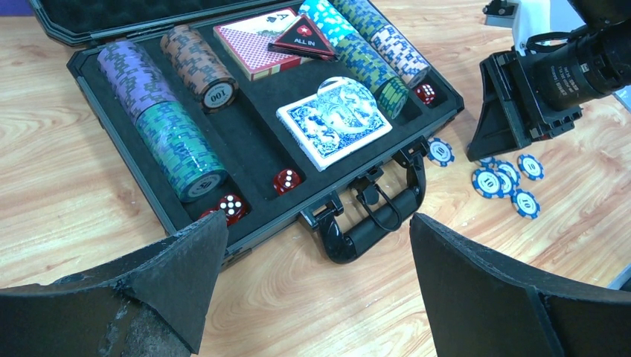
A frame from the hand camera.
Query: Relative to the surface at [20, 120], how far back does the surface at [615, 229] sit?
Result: 0.147 metres
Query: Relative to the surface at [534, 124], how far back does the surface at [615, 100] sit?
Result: 0.261 metres
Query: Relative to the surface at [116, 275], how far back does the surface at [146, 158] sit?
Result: 0.158 metres
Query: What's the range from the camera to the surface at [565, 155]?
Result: 0.460 metres
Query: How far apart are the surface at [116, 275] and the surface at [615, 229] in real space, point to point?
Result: 0.555 metres
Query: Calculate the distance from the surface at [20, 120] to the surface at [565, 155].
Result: 0.638 metres
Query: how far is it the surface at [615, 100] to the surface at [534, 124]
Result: 0.423 metres
